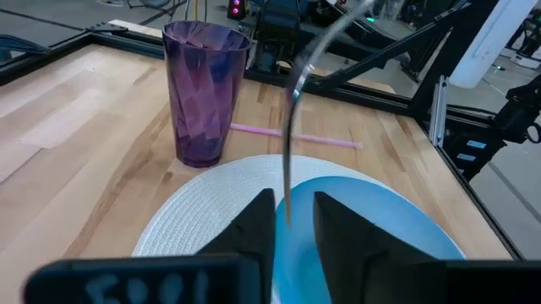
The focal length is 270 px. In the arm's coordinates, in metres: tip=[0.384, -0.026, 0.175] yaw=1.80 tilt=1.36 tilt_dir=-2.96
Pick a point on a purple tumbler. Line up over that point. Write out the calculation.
Purple tumbler: pixel (203, 93)
Spot straight below the gripper: below the picture
Gap right in the picture ≈ -0.074 m
Gap up in the picture ≈ 0.184 m
Picture right, in the arm's axes = (cos(yaw), sin(yaw)) = (cos(1.80), sin(1.80)) = (-0.227, 0.974)
Picture up, in the arm's axes = (-sin(yaw), cos(yaw)) = (-0.974, -0.227)
Move = gap right · picture right + gap up · picture up = -0.074 · (-0.227, 0.974) + 0.184 · (-0.974, -0.227) = (-0.162, -0.114) m
Goal = tip + move = (0.384, -0.026) + (-0.162, -0.114) = (0.222, -0.140) m
Distance to move = √((-0.162)² + (-0.114)²) = 0.198 m
Lined up to begin with (within 0.02 m)? 0.198 ≥ 0.02, so no
